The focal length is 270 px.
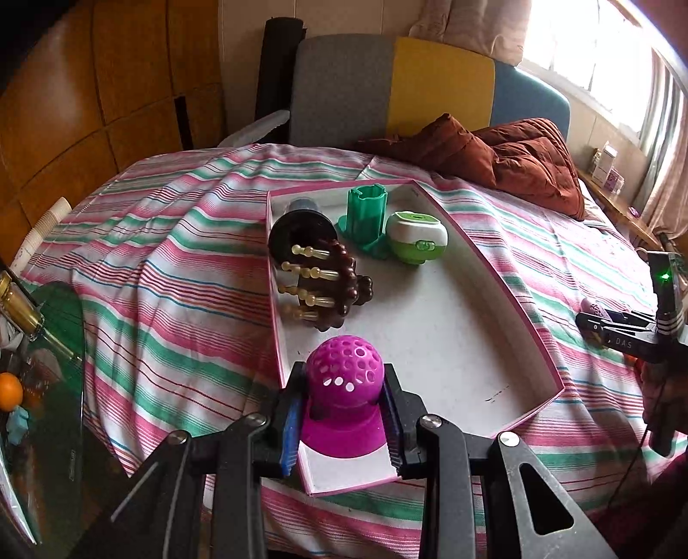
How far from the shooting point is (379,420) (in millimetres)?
103

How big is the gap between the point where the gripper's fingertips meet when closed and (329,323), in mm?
51

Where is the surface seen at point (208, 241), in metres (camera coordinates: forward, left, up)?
(0.277, 0.157, 0.070)

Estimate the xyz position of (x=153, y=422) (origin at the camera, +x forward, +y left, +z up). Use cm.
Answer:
(14.2, 13.9, -9.0)

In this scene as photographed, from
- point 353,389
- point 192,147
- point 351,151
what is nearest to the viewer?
point 353,389

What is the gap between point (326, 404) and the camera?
0.093m

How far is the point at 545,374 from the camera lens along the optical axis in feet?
0.506

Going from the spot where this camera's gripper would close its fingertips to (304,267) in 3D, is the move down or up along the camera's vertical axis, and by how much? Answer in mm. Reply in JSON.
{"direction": "up", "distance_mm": 57}

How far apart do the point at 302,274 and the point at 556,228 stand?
47.5 cm

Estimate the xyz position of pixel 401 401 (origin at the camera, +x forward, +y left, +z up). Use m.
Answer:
(0.087, -0.021, -0.036)

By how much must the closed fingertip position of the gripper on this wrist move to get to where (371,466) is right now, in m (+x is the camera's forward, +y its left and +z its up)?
(0.007, -0.018, -0.067)

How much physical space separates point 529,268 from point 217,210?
0.415 m

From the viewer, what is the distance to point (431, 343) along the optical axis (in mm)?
194

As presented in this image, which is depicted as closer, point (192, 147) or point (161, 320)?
point (161, 320)

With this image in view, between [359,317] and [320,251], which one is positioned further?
[359,317]

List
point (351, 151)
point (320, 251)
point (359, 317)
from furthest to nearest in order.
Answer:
point (351, 151)
point (359, 317)
point (320, 251)

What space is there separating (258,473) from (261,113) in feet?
4.051

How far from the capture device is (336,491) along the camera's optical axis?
104mm

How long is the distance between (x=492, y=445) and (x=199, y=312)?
230 mm

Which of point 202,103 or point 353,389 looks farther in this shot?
point 202,103

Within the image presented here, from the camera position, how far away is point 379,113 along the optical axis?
2.571 feet

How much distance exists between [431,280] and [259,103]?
1.132 meters

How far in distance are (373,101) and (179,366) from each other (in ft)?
3.268

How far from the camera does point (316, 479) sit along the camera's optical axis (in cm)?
13.1

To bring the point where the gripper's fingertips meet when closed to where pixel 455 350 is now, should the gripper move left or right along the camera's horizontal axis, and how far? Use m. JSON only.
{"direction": "right", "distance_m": 0.089}

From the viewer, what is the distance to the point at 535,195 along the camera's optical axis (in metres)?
0.385

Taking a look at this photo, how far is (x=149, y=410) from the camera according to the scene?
146 millimetres
